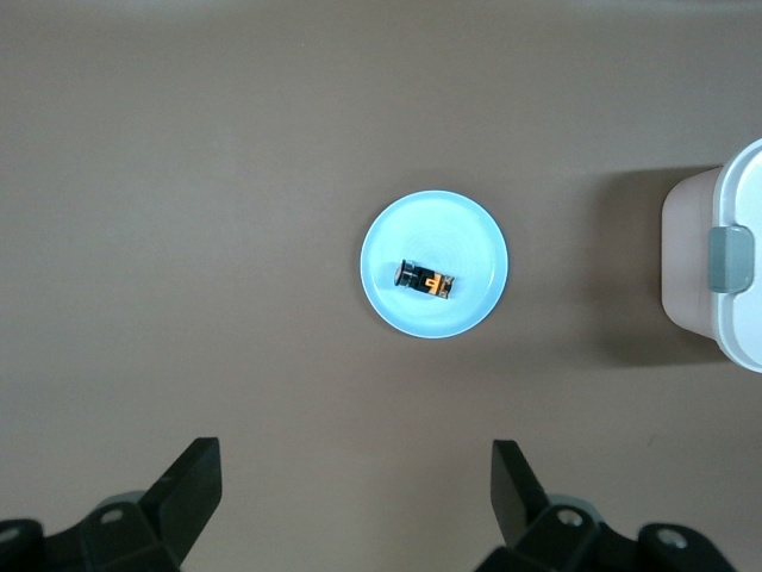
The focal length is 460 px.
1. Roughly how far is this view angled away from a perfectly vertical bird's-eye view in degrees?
5°
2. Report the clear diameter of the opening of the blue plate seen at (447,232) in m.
0.173 m
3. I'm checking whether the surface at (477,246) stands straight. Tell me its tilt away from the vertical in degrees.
79°
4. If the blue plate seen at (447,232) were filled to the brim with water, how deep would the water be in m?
0.014 m
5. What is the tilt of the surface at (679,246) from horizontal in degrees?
82°
